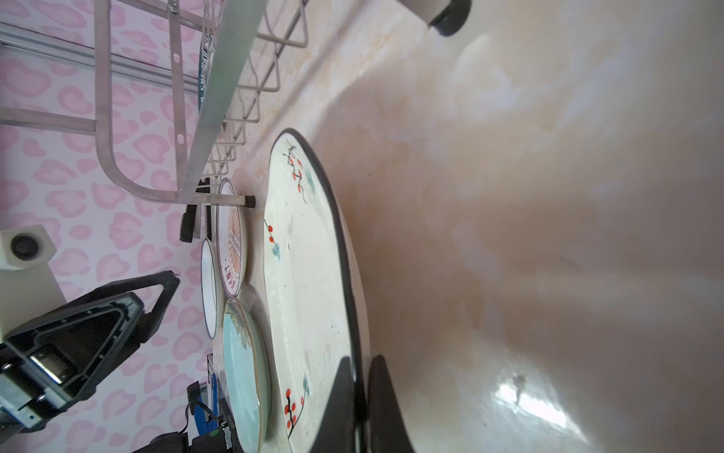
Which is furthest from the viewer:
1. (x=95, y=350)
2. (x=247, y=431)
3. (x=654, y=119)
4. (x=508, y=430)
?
(x=247, y=431)

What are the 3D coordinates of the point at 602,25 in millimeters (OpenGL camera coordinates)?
(72, 57, -75)

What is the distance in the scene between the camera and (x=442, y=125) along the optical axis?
11.8 cm

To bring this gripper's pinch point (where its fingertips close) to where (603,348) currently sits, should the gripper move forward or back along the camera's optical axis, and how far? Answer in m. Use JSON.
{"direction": "back", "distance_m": 0.017}

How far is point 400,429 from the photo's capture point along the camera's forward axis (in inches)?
2.47

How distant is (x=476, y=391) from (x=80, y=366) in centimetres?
28.1

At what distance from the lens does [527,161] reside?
92 mm

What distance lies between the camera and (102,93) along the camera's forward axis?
0.263m

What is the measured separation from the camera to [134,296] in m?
0.203

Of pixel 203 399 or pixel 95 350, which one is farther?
pixel 203 399

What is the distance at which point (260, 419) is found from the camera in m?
0.287

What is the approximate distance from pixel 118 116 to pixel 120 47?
0.486 ft

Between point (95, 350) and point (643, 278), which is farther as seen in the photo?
point (95, 350)

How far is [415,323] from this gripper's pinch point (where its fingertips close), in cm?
5.1

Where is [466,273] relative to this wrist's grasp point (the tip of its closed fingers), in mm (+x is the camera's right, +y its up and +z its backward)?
(48, 32, -17)

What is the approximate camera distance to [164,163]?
69.1cm

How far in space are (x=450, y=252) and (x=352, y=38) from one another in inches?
5.66

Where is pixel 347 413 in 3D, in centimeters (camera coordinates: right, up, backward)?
(-0.3, -4.6, -6.7)

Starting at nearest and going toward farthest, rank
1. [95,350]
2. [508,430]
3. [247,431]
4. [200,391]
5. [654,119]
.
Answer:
[654,119] < [508,430] < [95,350] < [247,431] < [200,391]

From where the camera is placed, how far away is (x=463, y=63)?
108 millimetres

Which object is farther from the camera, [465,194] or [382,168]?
[382,168]

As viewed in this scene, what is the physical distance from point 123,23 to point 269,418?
0.751 m

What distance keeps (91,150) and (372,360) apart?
0.858 meters

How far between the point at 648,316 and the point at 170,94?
0.945 meters

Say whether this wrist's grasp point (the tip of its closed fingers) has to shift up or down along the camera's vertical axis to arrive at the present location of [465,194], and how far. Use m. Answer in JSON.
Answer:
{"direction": "up", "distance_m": 0.064}

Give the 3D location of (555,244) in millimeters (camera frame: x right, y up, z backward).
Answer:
(67, -5, -86)

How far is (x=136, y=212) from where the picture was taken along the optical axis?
0.655 m
